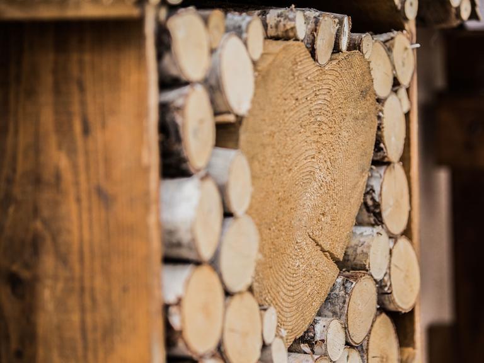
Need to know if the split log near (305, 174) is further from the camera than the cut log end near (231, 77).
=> Yes
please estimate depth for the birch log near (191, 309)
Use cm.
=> 101.0
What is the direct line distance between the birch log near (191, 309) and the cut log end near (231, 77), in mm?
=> 204
